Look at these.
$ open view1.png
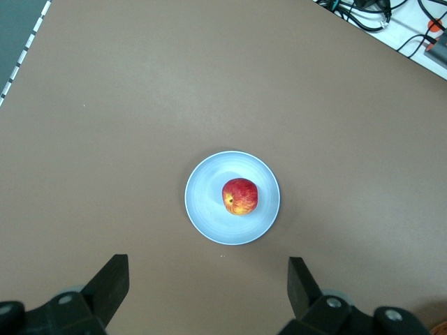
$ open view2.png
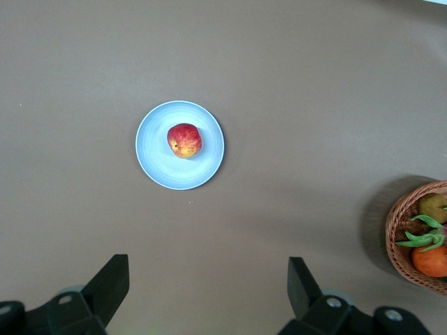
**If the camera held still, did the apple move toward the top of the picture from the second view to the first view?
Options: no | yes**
no

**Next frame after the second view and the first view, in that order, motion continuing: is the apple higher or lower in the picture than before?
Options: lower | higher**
lower

